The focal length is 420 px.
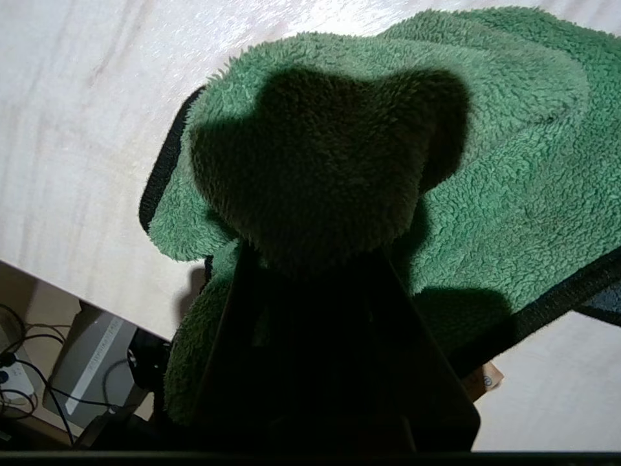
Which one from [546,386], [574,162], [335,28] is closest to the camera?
[574,162]

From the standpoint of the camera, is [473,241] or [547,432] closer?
[473,241]

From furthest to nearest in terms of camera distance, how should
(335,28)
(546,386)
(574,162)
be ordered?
(546,386) → (335,28) → (574,162)

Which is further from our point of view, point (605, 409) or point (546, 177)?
point (605, 409)

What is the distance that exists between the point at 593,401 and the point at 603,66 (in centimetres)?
14.3

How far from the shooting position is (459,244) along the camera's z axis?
5.11 inches

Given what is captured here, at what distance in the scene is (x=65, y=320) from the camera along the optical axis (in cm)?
110.1

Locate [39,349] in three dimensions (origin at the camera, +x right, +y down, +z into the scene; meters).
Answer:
(-0.780, 0.335, 1.126)

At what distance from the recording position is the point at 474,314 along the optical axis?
0.13 metres

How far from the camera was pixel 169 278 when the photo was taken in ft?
0.59

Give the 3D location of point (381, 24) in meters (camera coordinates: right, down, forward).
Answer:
(0.026, -0.077, 0.155)

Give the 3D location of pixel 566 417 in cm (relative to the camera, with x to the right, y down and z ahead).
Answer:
(11.1, 8.0, 18.8)

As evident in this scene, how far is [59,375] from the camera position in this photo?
831mm

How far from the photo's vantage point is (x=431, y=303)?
0.443 feet

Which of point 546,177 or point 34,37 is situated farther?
point 34,37

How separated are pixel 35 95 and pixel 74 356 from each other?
31.60 inches

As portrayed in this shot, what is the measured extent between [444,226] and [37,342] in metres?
1.32

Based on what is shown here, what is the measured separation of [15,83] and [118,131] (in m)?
0.05

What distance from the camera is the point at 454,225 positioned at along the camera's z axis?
0.418ft

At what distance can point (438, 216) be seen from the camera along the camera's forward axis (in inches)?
4.97

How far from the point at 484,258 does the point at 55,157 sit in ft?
0.56

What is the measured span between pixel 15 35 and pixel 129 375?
2.578ft

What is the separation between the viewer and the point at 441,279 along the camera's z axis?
0.439 ft
